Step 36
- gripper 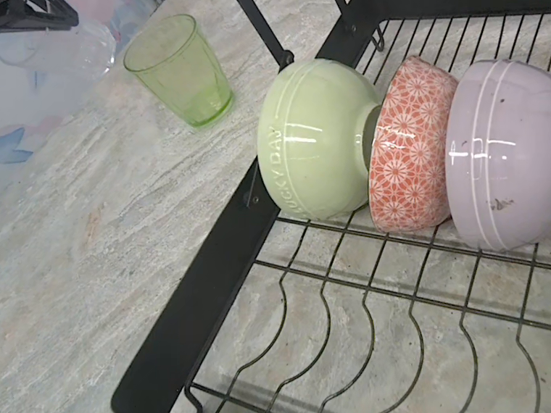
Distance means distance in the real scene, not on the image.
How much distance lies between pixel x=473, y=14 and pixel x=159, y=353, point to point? approximately 37.4 cm
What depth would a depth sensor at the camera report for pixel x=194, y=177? approximately 53.6 cm
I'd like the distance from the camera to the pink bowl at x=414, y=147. approximately 27.3 cm
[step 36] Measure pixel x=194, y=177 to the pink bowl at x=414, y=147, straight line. approximately 30.6 cm
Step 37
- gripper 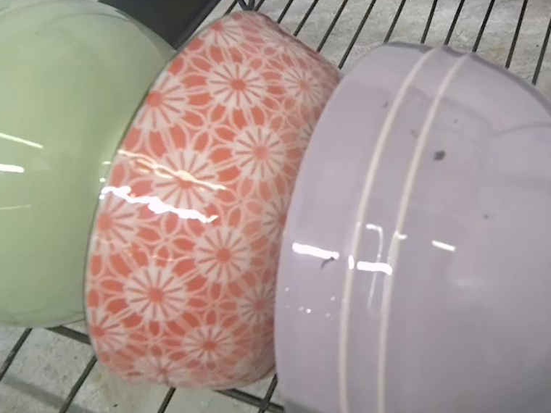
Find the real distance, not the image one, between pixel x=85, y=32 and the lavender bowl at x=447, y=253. approximately 13.6 cm
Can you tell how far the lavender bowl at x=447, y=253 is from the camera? approximately 9.0 cm
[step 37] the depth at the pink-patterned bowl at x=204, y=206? approximately 12.0 cm
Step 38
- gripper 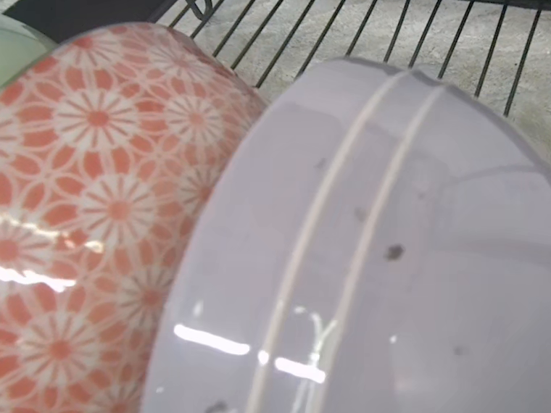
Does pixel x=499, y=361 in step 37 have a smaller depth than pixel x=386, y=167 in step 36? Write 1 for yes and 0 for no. 1
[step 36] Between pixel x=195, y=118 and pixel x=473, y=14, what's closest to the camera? pixel x=473, y=14
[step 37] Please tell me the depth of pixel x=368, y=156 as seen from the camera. approximately 9.8 cm
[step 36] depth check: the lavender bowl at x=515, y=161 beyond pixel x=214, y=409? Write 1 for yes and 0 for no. 0
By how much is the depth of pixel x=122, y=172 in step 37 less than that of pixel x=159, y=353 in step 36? 22.3 cm
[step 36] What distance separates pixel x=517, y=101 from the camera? approximately 23.7 cm
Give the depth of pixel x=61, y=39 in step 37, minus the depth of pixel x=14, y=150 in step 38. 6.6 cm
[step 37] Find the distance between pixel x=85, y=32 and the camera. approximately 17.1 cm
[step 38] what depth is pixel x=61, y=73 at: approximately 10.7 cm
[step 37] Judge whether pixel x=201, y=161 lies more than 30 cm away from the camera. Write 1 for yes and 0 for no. 0
